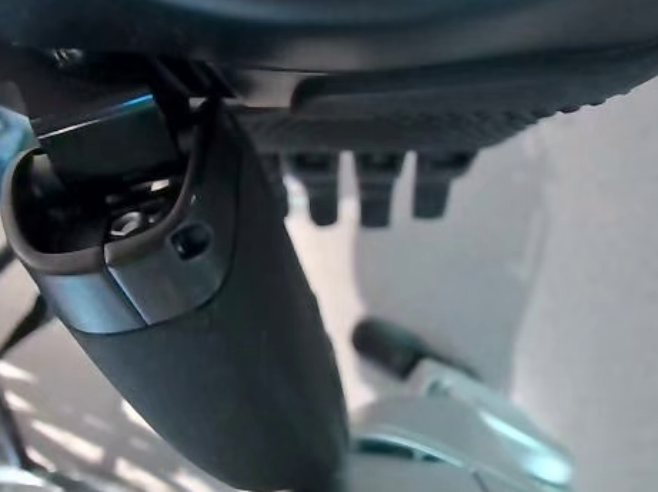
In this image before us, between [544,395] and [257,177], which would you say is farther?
[544,395]

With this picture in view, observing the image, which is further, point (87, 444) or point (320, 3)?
point (87, 444)

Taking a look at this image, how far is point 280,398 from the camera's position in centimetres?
6.7

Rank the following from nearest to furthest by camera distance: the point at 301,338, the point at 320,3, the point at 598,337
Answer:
the point at 320,3 < the point at 301,338 < the point at 598,337

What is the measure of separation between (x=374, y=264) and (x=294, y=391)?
54.7 cm

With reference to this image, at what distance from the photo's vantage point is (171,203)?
0.180 ft

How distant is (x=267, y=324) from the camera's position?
62 mm

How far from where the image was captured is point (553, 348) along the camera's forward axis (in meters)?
0.561

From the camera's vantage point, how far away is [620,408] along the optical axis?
0.539 metres

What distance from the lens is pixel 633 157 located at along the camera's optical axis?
557mm

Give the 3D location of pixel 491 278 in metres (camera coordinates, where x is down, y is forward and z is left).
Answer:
(0.044, 0.581, -0.217)

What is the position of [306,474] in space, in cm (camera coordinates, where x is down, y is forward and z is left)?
(4.6, 8.2, 0.5)

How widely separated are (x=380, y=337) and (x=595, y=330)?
27.7 cm

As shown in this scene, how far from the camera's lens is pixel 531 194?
57.9 centimetres

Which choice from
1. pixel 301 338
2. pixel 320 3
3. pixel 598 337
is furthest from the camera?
pixel 598 337

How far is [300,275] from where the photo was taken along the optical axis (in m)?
0.070

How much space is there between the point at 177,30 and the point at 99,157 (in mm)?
19

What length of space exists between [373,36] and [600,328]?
0.619 meters

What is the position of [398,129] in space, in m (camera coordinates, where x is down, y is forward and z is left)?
(-0.020, 0.076, -0.012)

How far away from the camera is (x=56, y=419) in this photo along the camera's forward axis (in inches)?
25.48

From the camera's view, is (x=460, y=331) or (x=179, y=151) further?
(x=460, y=331)

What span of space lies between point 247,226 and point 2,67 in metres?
0.035

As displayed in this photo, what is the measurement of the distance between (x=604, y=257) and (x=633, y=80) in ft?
1.929
